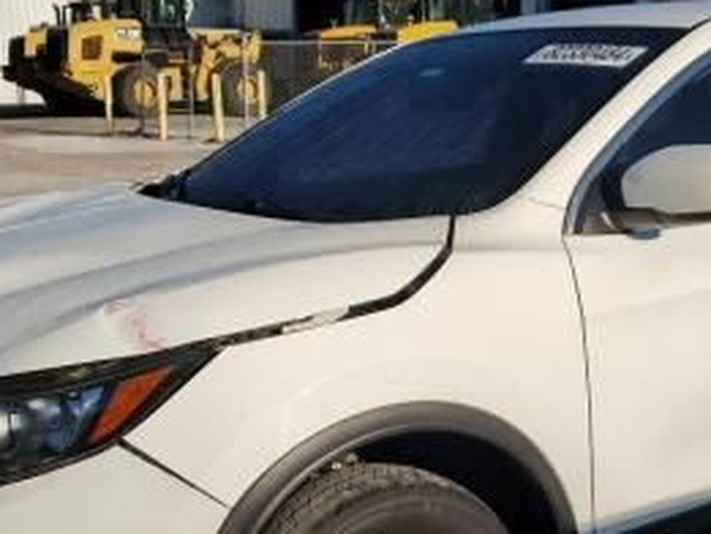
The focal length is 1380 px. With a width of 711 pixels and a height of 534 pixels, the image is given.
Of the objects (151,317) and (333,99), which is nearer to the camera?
(151,317)

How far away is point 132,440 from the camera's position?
2457mm

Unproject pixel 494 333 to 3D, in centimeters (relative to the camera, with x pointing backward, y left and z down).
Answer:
(-283, -29, 14)

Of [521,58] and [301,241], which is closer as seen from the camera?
[301,241]

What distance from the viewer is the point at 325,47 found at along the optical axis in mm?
25482

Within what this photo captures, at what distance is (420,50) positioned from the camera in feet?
13.7

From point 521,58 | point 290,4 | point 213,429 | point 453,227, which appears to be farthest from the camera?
point 290,4

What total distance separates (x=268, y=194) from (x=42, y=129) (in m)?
27.2

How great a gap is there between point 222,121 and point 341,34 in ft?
9.85

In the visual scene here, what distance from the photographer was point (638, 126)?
10.6 feet

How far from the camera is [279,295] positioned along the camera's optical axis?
264 centimetres

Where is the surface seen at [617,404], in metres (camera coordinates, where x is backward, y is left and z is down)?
(-3.00, -0.58, 0.30)

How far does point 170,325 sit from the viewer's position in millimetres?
2545

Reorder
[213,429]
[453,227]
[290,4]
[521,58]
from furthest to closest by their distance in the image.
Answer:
[290,4] > [521,58] > [453,227] > [213,429]

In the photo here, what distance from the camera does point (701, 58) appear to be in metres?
3.37

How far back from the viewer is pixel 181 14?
35126mm

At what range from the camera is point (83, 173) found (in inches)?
743

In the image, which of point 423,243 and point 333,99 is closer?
point 423,243

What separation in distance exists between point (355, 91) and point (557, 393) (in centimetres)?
147

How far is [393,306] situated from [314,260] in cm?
18

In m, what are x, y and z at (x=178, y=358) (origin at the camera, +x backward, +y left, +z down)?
(-2.52, 0.32, 0.17)

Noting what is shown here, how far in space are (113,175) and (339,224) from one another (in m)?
16.0

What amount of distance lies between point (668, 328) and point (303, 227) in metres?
0.85
